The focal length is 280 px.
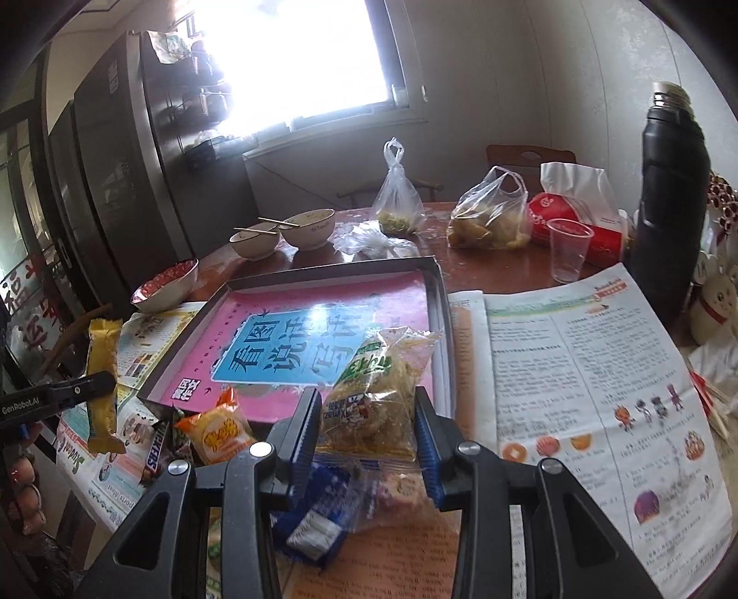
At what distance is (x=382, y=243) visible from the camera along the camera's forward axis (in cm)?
39.0

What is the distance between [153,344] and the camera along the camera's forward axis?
36.7cm

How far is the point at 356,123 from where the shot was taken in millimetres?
1071

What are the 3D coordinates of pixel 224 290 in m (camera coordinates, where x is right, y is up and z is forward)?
(-0.211, 0.047, 0.382)

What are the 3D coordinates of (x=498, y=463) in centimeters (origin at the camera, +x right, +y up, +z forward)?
(3.7, -4.0, 6.6)

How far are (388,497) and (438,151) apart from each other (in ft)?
4.43

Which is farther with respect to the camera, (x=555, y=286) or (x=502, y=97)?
(x=502, y=97)

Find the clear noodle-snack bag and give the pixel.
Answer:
[374, 392]

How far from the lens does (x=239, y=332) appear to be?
1.072ft

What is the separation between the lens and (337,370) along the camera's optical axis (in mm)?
250

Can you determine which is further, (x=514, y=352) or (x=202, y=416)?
(x=514, y=352)

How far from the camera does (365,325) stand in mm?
293

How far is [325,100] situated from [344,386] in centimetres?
147.4

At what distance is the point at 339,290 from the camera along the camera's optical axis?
357mm

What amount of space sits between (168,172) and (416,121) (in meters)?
1.05

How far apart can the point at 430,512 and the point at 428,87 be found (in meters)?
1.41

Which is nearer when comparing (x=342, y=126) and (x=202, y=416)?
(x=202, y=416)

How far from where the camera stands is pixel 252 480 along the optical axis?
61mm
